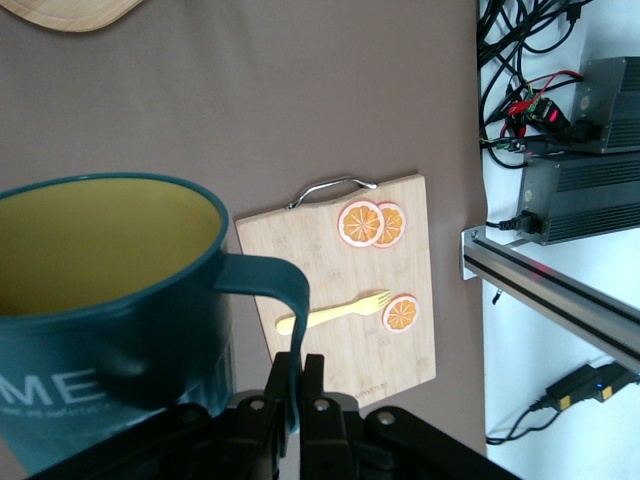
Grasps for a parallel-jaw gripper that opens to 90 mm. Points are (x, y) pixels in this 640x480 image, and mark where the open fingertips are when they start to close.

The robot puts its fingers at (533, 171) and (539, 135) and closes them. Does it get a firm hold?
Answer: No

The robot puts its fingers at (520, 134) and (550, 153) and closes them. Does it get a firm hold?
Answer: No

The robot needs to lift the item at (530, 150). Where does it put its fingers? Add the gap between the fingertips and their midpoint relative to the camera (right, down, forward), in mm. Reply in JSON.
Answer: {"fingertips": [[531, 162], [538, 125]], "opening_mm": 48, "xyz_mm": [283, -134, 514]}

